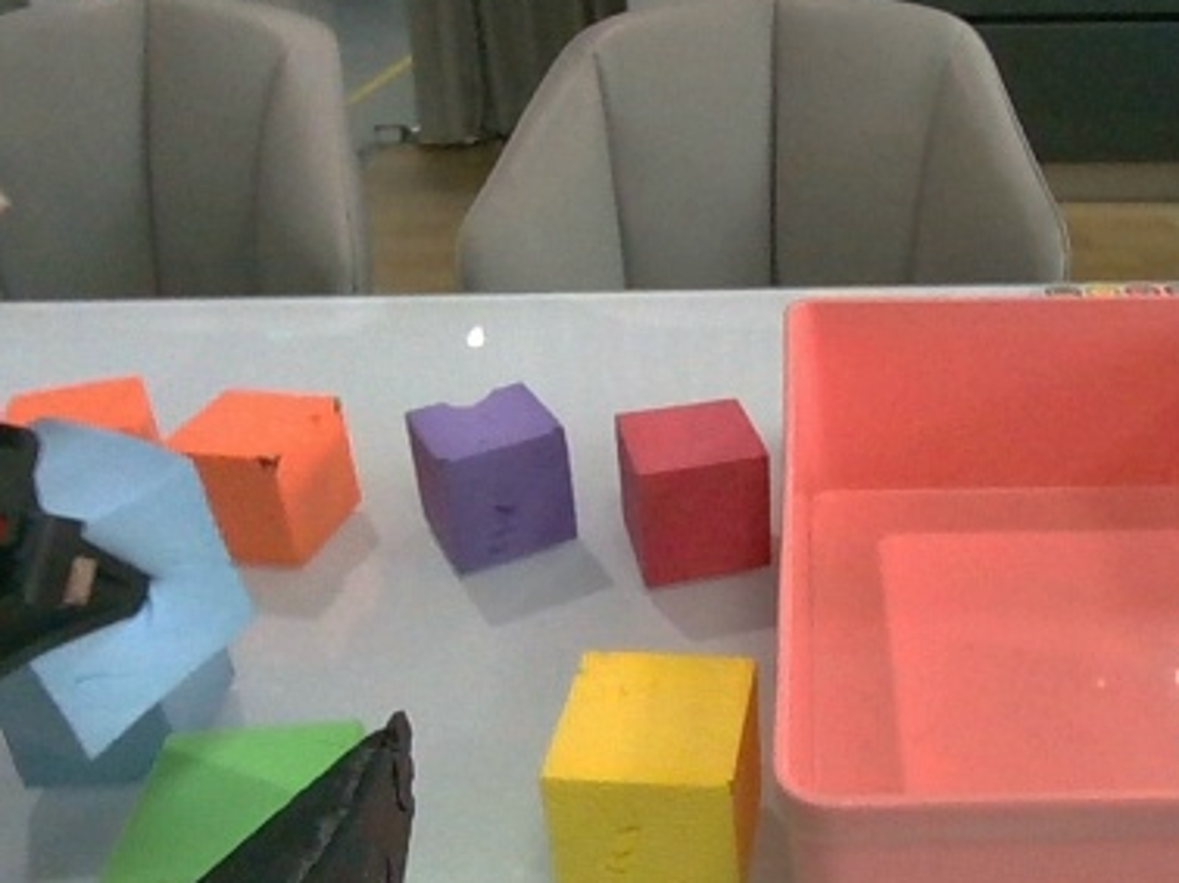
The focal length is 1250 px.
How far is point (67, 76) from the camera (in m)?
1.063
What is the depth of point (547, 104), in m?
1.026
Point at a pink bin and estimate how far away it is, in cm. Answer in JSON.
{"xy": [1143, 594], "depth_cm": 55.6}
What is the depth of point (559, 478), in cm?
58.5
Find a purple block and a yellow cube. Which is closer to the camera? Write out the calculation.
Purple block: at (494, 466), depth ≈ 56.2 cm
Yellow cube: at (653, 762), depth ≈ 38.1 cm
Comparison: 38.1 < 56.2
Closer to the camera: yellow cube
